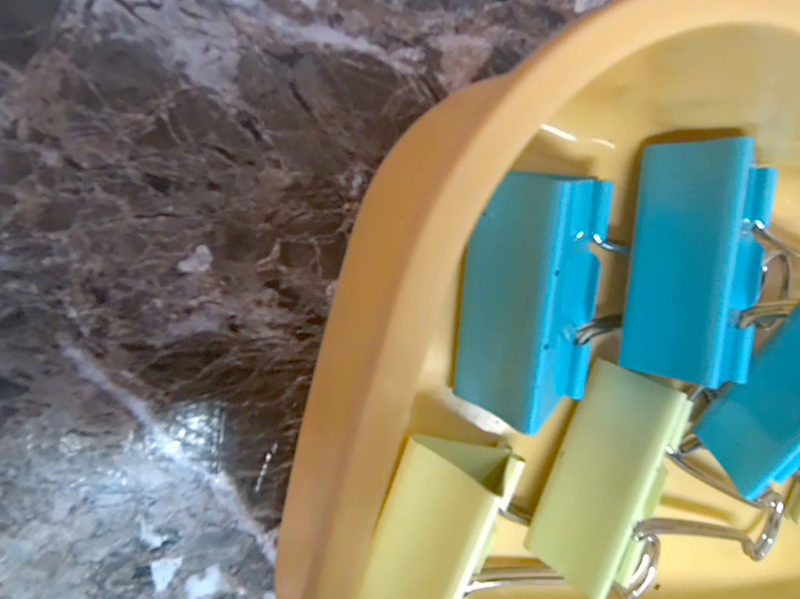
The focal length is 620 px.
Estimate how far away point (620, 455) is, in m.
0.150
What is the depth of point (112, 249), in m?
0.119
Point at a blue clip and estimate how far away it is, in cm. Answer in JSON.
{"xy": [532, 268], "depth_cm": 12.9}
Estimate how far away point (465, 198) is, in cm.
7.2
